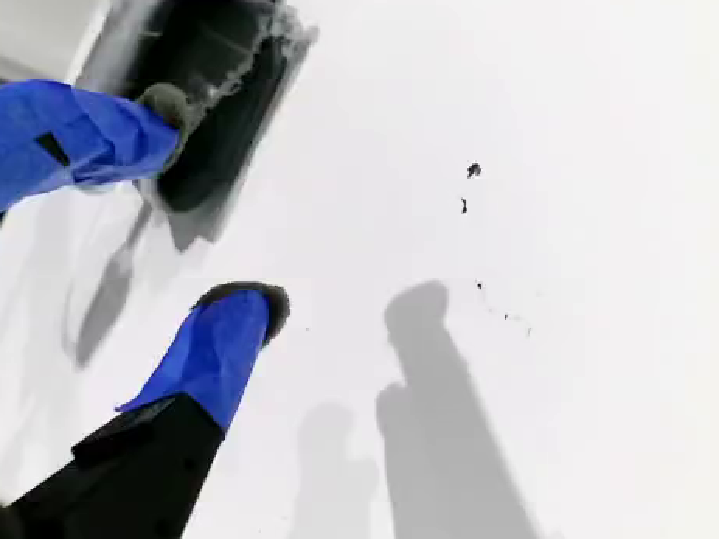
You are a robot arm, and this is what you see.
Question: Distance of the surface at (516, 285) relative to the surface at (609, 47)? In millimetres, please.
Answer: 47

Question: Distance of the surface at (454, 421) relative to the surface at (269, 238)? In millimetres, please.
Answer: 94

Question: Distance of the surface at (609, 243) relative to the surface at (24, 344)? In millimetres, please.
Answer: 375

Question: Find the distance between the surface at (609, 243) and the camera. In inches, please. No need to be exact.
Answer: 5

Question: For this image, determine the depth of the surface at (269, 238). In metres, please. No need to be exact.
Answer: 0.21

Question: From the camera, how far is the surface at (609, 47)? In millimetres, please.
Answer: 130

